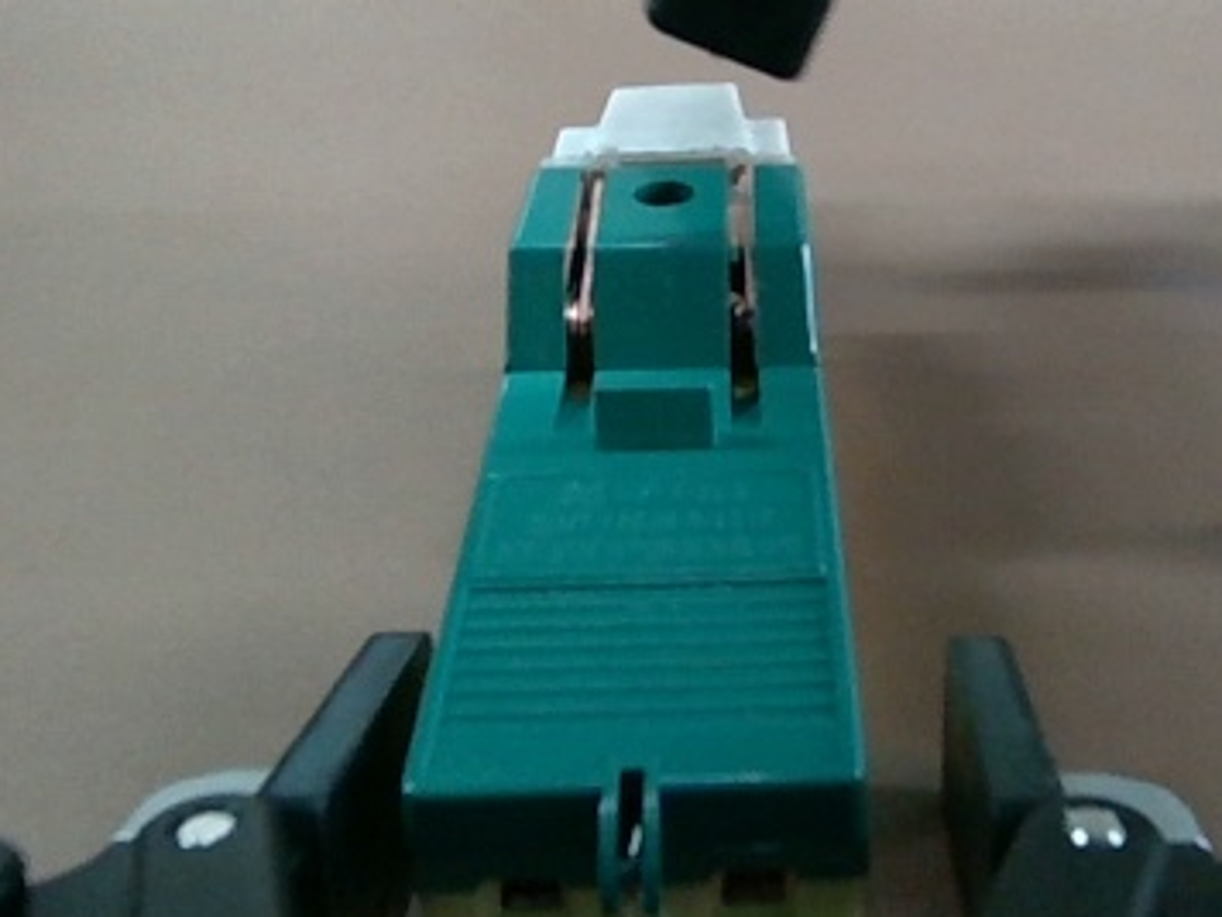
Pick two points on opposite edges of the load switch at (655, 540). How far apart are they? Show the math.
Actual size ≈ 4.3 cm
Opposite edges: (457, 560), (840, 522)
Size in pixels = √((840 − 457)² + (560 − 522)²) = 385 px
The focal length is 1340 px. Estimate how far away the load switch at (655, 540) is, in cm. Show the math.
Depth = focal length × actual size / size in pixels = 1340 × 4.3 / 385 = 15.0 cm
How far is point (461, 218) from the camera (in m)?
0.29
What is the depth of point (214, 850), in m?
0.11
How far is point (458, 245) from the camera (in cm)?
28.5
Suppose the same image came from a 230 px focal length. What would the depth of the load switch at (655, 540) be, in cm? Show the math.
Depth = focal length × actual size / size in pixels = 230 × 4.3 / 385 = 2.6 cm
